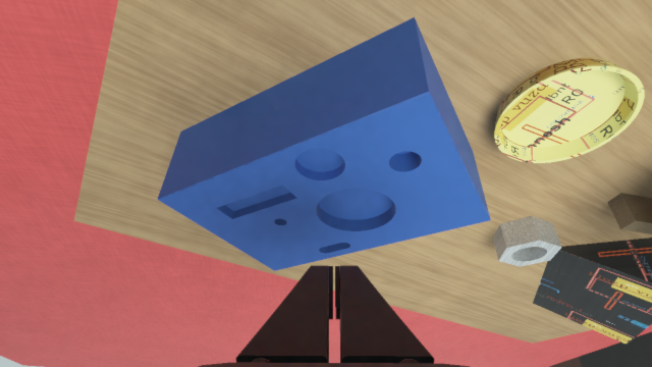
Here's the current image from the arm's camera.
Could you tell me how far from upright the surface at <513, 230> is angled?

around 0°

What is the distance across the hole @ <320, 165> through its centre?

around 2.2 centimetres

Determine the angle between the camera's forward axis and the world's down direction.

around 54°

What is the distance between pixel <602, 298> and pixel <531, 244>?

around 13.0 centimetres

